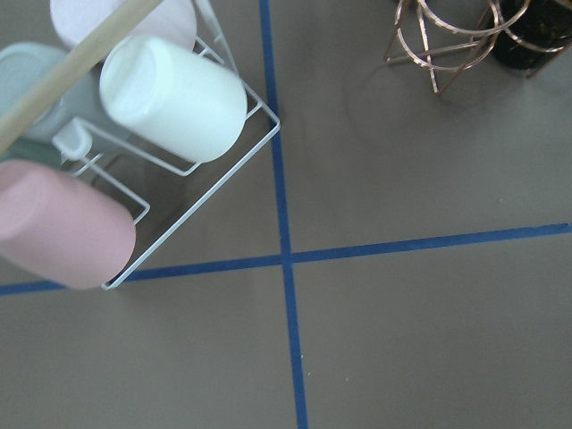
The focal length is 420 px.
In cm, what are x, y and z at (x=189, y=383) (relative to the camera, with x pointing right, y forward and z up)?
(-9.0, 38.9, -15.6)

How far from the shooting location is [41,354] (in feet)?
1.305

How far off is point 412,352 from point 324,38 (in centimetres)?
31.3

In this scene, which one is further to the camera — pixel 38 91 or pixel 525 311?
pixel 525 311

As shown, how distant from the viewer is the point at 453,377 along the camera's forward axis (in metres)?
0.378

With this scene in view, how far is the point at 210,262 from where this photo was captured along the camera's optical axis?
0.398 metres

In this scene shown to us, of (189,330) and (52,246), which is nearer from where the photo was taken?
(52,246)

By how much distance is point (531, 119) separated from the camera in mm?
395

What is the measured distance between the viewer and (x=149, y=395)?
1.278 ft

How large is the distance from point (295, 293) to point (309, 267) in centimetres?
2.8

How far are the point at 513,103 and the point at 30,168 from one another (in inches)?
16.14

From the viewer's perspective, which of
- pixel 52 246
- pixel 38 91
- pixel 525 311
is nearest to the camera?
pixel 38 91

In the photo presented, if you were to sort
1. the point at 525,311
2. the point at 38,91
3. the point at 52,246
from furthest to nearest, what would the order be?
the point at 525,311, the point at 52,246, the point at 38,91

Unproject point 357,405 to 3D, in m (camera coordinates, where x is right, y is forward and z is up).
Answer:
(0.065, 0.380, -0.172)

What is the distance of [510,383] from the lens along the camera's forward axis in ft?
1.232

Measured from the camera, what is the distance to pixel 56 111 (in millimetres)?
271

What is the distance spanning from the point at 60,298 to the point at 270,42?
324 mm

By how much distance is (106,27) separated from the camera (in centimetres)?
23.4

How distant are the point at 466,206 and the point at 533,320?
0.119 meters

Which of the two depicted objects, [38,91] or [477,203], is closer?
[38,91]

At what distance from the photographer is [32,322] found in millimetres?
401

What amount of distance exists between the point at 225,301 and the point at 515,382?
0.275 meters

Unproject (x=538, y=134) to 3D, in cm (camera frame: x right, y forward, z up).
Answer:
(23.9, 39.4, 7.8)
